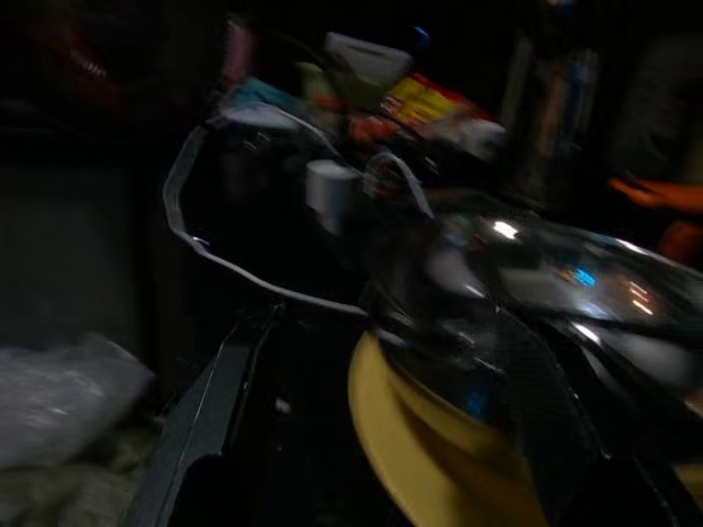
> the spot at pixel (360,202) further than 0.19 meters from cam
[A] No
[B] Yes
B
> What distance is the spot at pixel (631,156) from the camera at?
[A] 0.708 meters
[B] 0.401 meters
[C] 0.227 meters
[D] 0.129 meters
B
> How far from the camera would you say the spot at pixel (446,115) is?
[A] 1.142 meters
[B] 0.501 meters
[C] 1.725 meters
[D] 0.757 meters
D
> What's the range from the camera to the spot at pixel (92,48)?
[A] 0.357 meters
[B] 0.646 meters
B
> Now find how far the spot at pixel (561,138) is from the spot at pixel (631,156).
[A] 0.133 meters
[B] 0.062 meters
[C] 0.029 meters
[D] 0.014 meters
B
